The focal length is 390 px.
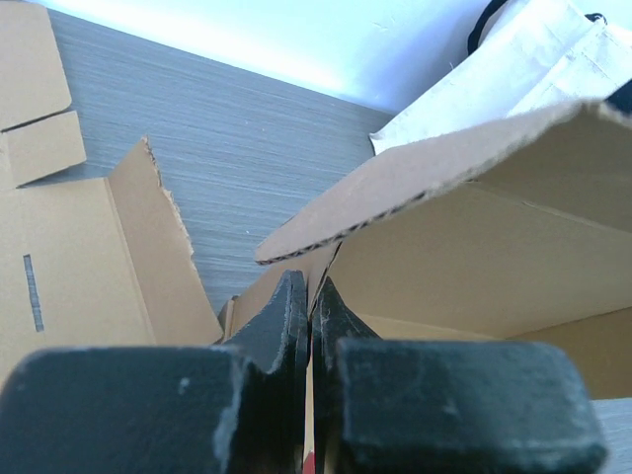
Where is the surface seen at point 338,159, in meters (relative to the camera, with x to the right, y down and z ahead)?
(0.027, -0.102, 0.495)

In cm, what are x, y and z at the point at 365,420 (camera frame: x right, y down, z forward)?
(0.4, 1.5, 3.1)

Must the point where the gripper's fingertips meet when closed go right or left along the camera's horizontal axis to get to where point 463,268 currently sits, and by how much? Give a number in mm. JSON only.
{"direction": "right", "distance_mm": 86}

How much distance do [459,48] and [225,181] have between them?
0.425 m

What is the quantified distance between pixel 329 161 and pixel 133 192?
0.788 ft

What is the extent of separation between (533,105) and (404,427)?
16.49 inches

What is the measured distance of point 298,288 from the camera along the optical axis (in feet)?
0.422

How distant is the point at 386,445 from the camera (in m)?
0.030

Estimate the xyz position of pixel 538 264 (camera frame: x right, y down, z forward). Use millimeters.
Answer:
(126, 14, 219)

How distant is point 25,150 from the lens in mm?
307

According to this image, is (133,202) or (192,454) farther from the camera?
(133,202)

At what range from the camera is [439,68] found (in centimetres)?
60.3

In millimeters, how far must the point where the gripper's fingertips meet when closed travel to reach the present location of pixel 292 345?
65

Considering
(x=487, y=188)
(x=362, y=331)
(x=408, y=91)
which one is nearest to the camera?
(x=362, y=331)

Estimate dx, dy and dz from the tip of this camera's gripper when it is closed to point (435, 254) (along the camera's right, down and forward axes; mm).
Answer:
(65, -10, 52)

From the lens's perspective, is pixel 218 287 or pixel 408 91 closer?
pixel 218 287

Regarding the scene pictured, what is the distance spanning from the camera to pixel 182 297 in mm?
291

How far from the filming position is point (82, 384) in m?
0.032

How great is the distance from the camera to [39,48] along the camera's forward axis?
0.376m

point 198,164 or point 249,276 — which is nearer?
point 249,276

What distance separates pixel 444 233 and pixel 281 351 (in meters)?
0.128

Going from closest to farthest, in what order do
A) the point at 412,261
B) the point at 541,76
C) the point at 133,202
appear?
the point at 412,261 → the point at 133,202 → the point at 541,76

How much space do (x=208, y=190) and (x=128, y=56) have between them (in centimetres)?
19.8

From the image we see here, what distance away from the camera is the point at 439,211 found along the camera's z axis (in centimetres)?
16.9

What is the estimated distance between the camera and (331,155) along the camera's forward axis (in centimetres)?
49.3

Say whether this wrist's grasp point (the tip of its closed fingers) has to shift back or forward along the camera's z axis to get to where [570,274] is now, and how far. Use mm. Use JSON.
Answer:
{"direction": "forward", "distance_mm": 80}

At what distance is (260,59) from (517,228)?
470mm
